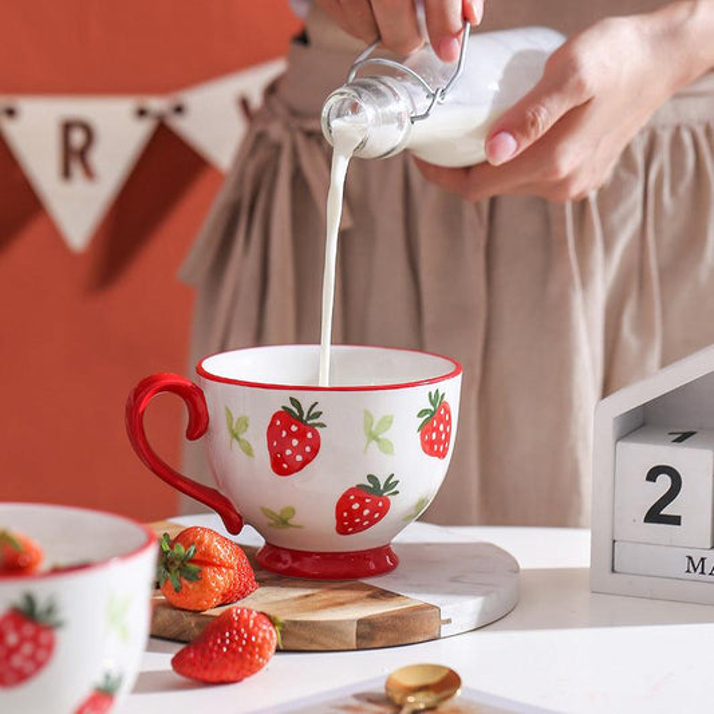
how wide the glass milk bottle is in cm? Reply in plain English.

It measures about 5.9 centimetres.

